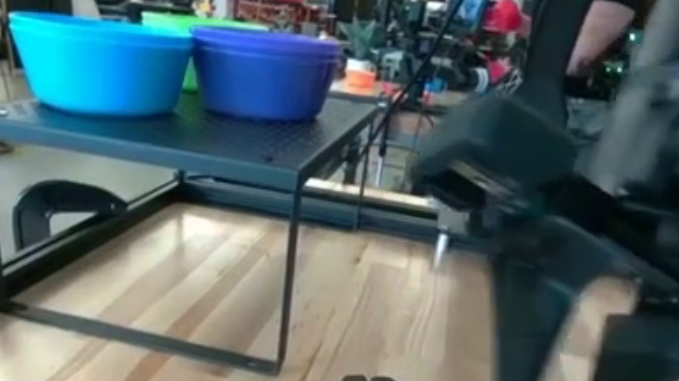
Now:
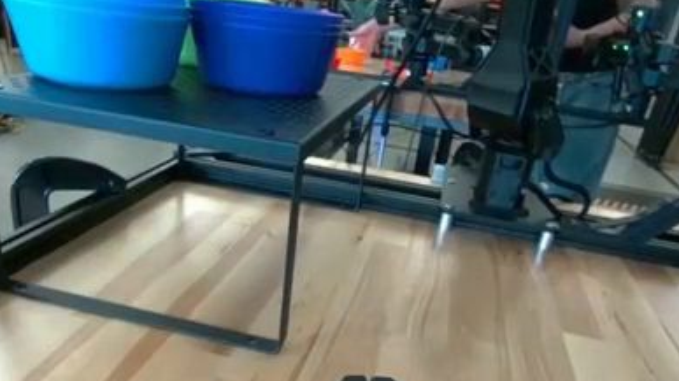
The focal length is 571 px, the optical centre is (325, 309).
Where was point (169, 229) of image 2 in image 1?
[168, 250]
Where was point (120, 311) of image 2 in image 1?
[119, 333]
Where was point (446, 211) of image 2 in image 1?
[443, 232]
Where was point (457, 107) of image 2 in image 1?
[452, 129]
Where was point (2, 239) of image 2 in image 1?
[4, 261]
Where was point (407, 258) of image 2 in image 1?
[405, 279]
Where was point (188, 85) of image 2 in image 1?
[189, 110]
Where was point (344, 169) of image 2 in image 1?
[342, 191]
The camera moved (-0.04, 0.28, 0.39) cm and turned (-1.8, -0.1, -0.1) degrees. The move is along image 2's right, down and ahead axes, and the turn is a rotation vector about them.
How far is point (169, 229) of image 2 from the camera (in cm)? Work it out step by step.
In image 1: (168, 250)
Lens distortion: small
With the camera's turn undone = (168, 250) rotated by (1.8, 0.1, 0.1) degrees = (169, 232)
Shift in y = 232 - 229 = 3 px, too small to triangulate
Depth: about 53.1 cm
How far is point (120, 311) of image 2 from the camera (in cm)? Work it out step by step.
In image 1: (119, 333)
Lens distortion: small
With the camera's turn undone = (119, 333) rotated by (1.8, 0.1, 0.1) degrees = (120, 315)
Shift in y = 315 - 311 = 4 px, too small to triangulate
Depth: about 39.3 cm
